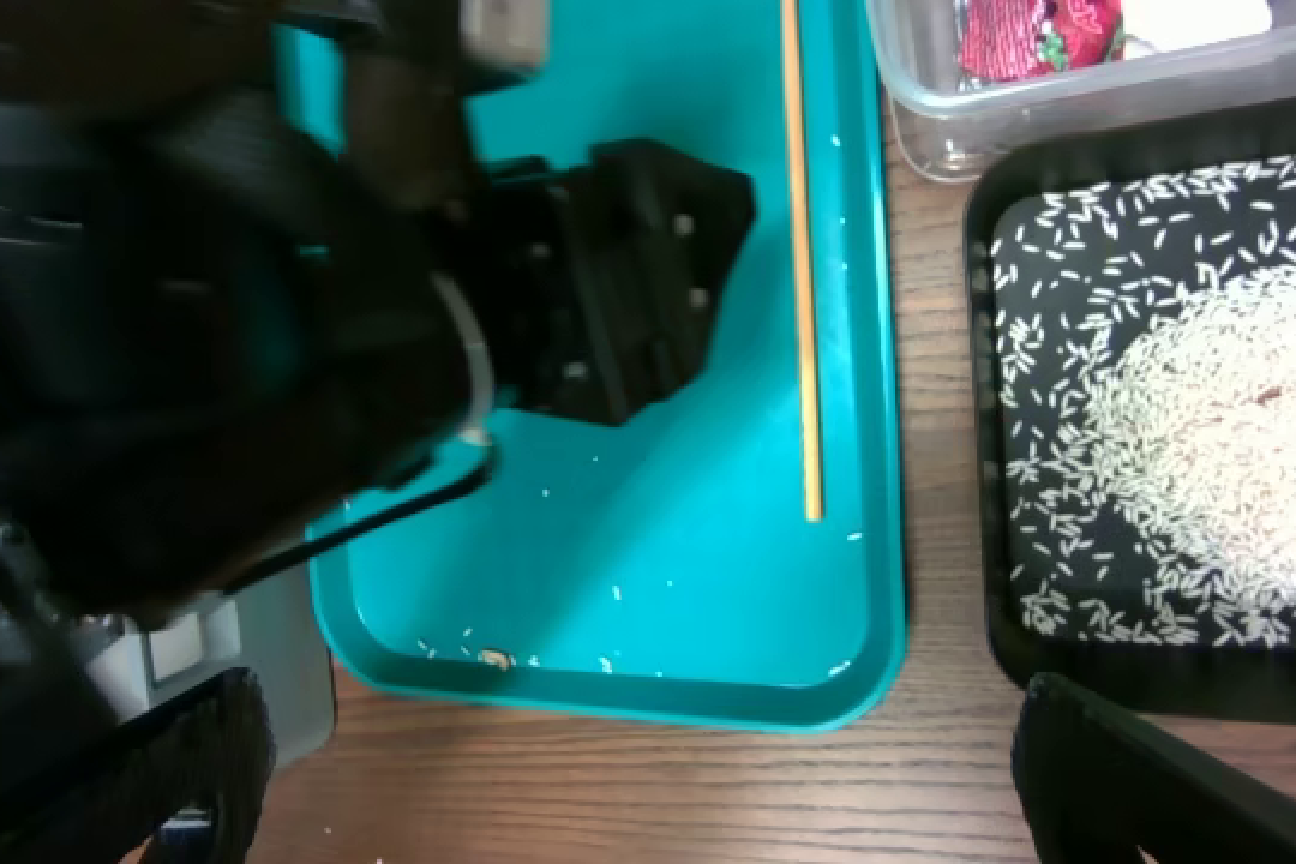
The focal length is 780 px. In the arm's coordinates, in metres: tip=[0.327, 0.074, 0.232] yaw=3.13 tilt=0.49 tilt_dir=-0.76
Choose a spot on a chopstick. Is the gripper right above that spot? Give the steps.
Chopstick: at (814, 411)
Where the gripper would land: (855, 462)
Offset right in the image ≈ -0.016 m
Offset up in the image ≈ 0.020 m
Image right, in the arm's axes = (cos(yaw), sin(yaw)) = (cos(3.13), sin(3.13)) = (-1.000, 0.012)
Image up, in the arm's axes = (-sin(yaw), cos(yaw)) = (-0.012, -1.000)
Move = offset right * image right + offset up * image up = -0.016 * (-1.000, 0.012) + 0.020 * (-0.012, -1.000) = (0.016, -0.020) m
Target = tip + move = (0.327, 0.074) + (0.016, -0.020) = (0.343, 0.054) m
Distance to move = sqrt(0.016^2 + (-0.020)^2) = 0.026 m
Lined up (within 0.02 m)? 0.026 >= 0.02, so no
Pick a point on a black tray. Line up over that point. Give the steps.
Black tray: at (1282, 685)
Where the gripper would land: (855, 462)
Offset right in the image ≈ 0.145 m
Offset up in the image ≈ -0.067 m
Image right, in the arm's axes = (cos(yaw), sin(yaw)) = (cos(3.13), sin(3.13)) = (-1.000, 0.012)
Image up, in the arm's axes = (-sin(yaw), cos(yaw)) = (-0.012, -1.000)
Move = offset right * image right + offset up * image up = 0.145 * (-1.000, 0.012) + (-0.067) * (-0.012, -1.000) = (-0.144, 0.069) m
Target = tip + move = (0.327, 0.074) + (-0.144, 0.069) = (0.183, 0.143) m
Distance to move = sqrt((-0.144)^2 + 0.069^2) = 0.160 m
Lined up before the move (within 0.02 m)? 0.160 >= 0.02, so no
